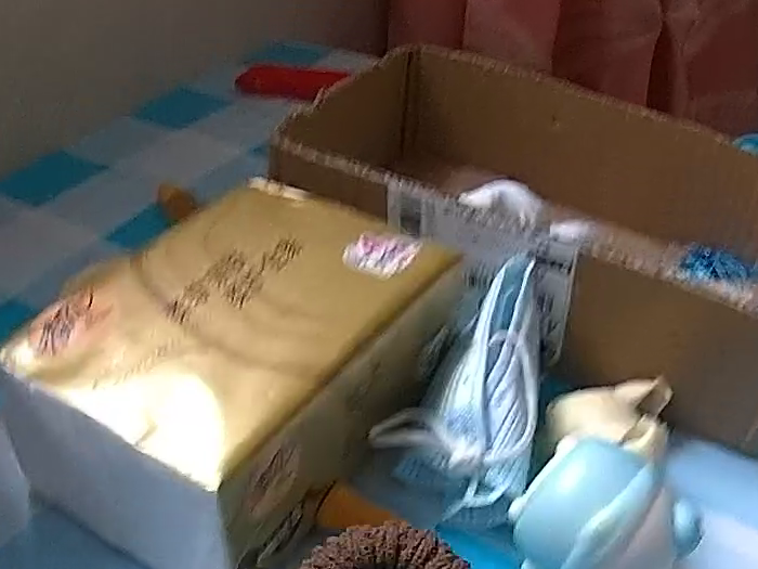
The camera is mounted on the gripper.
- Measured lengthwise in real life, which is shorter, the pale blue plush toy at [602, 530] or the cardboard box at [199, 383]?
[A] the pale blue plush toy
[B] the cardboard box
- [A] the pale blue plush toy
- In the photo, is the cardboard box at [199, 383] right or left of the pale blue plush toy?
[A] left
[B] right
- [A] left
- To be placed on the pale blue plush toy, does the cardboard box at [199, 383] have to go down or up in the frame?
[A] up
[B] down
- [B] down
